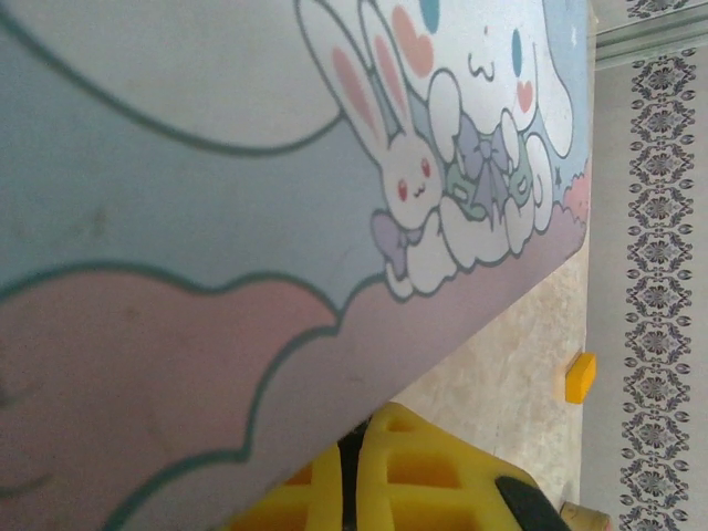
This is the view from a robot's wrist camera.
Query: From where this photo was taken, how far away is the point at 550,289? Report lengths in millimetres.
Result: Roughly 399 millimetres
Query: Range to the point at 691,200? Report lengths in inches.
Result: Roughly 21.9 inches
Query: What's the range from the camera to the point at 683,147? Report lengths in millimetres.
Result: Roughly 568 millimetres
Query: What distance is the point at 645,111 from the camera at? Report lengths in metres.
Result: Roughly 0.599 metres
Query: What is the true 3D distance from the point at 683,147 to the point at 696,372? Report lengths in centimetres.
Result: Roughly 29.0 centimetres
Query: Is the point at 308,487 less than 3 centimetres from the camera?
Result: Nope
